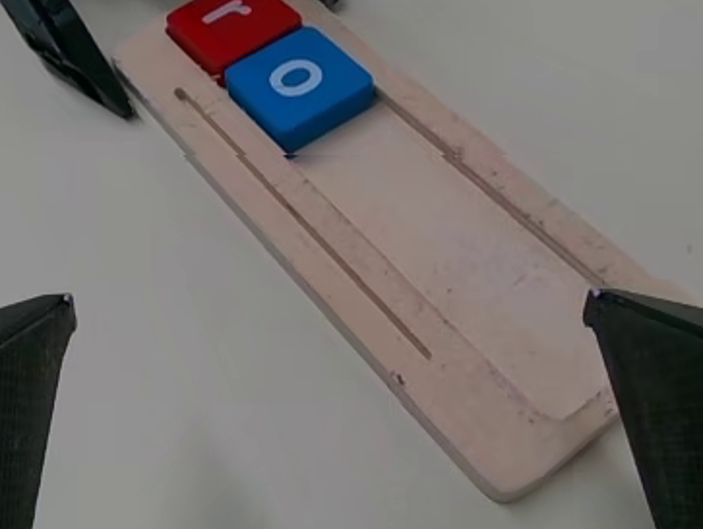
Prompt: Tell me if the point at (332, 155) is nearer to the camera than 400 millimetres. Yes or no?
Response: yes

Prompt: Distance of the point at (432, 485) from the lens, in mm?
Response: 155 millimetres

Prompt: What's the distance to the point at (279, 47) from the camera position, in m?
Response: 0.217 metres

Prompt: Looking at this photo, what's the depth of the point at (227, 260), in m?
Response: 0.185 metres

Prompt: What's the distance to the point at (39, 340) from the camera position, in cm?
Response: 8.8 centimetres

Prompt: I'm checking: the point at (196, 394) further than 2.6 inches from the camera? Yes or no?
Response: yes

